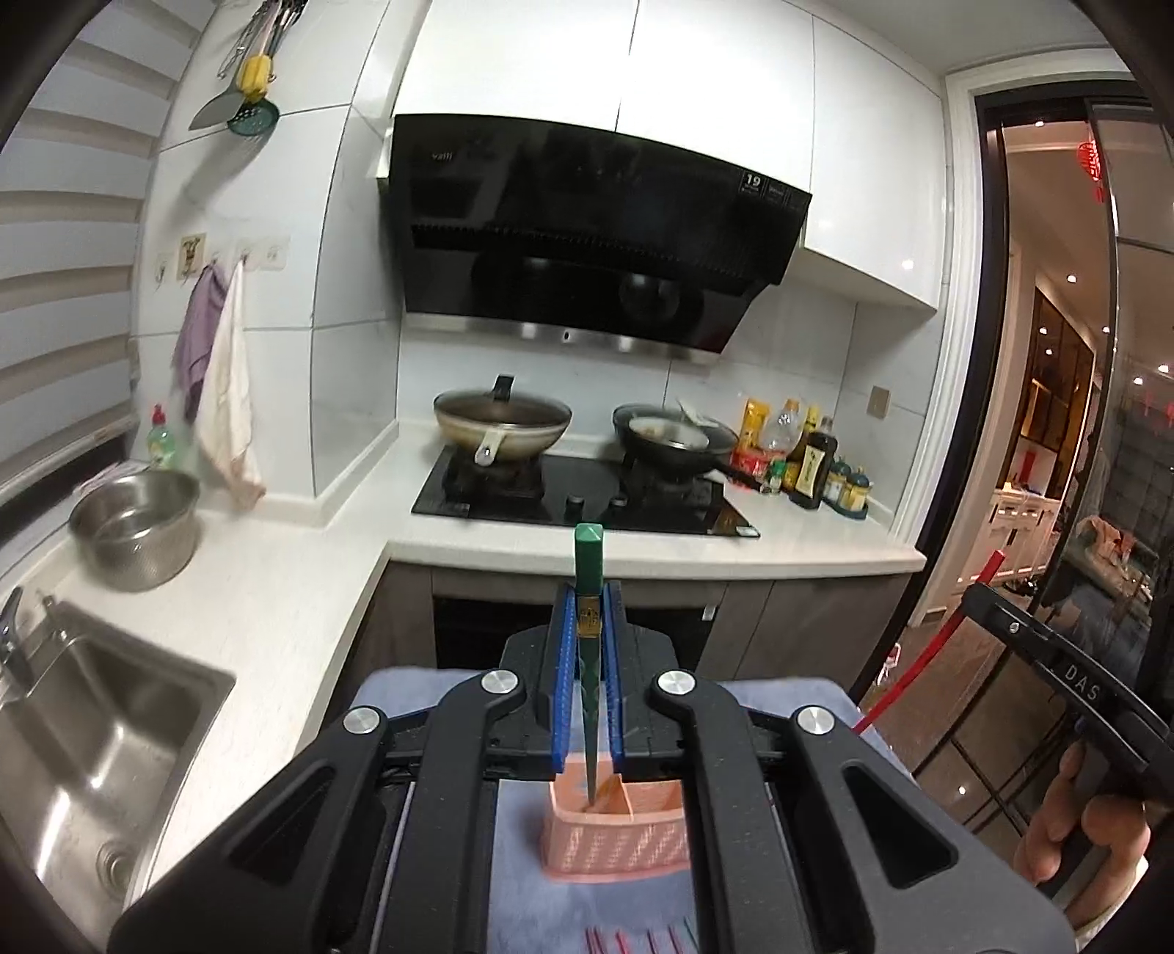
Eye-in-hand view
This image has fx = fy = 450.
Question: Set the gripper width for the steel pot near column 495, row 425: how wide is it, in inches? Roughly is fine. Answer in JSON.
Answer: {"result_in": 7}

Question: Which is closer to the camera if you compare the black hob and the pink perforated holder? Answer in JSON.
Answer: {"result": "pink perforated holder"}

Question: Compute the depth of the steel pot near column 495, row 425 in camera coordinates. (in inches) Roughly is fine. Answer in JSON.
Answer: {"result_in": 36}

